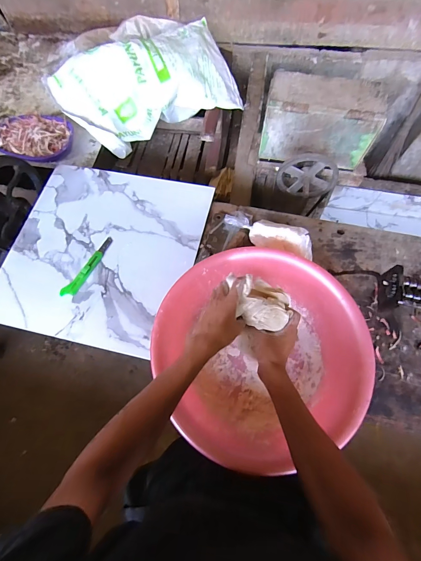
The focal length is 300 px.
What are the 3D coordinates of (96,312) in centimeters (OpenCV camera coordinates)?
(-27.6, 7.6, 71.2)

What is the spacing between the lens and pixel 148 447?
16.10 inches

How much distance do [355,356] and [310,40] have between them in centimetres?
160.6

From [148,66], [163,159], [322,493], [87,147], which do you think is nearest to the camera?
[322,493]

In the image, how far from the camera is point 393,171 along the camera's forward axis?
6.040 feet

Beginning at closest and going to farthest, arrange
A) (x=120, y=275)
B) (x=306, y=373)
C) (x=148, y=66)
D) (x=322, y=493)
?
(x=322, y=493) < (x=306, y=373) < (x=120, y=275) < (x=148, y=66)

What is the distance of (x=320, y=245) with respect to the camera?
775 millimetres

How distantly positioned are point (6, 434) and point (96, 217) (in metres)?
1.25

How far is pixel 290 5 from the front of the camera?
1331 mm

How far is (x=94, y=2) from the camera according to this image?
54.57 inches

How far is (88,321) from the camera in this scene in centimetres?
70.5

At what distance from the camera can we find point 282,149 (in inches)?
41.33

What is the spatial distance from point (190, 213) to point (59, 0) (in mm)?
1466

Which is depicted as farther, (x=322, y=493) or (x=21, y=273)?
(x=21, y=273)

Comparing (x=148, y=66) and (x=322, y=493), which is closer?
(x=322, y=493)

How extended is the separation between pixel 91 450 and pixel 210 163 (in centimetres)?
119.8

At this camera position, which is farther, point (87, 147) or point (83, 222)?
point (87, 147)

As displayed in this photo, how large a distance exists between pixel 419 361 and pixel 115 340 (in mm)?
693

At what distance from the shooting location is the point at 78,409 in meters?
1.47

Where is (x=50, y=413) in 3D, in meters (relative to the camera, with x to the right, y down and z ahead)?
(-0.796, 0.658, 1.466)

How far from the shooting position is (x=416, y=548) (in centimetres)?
125.3

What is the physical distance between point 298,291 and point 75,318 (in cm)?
52.9

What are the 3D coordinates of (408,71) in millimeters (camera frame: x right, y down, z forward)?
(988, -1042, 1469)
